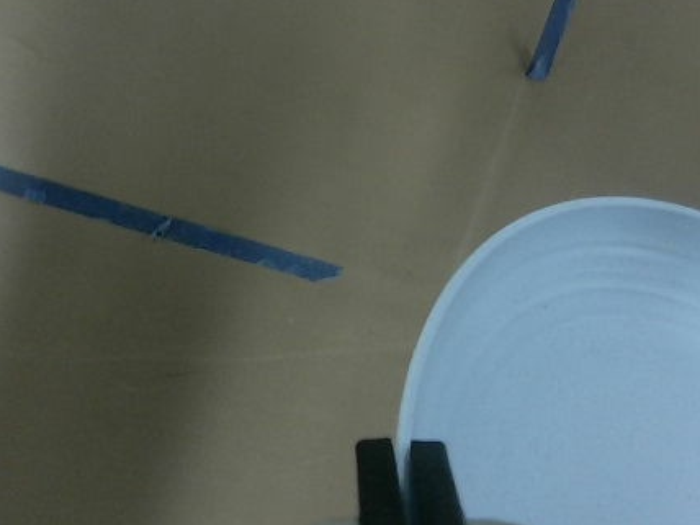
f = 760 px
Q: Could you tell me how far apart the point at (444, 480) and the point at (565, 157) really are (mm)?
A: 247
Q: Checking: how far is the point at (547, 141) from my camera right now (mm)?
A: 352
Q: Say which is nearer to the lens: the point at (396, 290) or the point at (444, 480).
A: point at (444, 480)
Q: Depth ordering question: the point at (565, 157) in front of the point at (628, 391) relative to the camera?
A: No.
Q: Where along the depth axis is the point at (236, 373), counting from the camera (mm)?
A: 341
